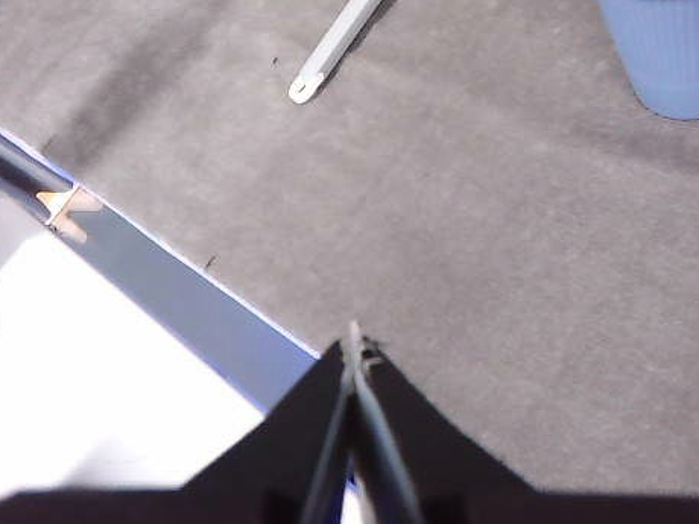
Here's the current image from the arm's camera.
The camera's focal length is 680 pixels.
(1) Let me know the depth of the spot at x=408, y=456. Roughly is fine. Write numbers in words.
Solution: Nine centimetres.
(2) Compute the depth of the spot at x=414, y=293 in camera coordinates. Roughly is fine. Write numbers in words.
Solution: Thirty-seven centimetres.
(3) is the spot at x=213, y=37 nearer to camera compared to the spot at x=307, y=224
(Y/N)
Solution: N.
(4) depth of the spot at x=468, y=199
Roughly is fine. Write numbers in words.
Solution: Thirty-eight centimetres.
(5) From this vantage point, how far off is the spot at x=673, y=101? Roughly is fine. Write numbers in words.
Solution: Thirty-two centimetres.
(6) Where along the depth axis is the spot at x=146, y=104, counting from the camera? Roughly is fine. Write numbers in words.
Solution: Fifty-three centimetres.
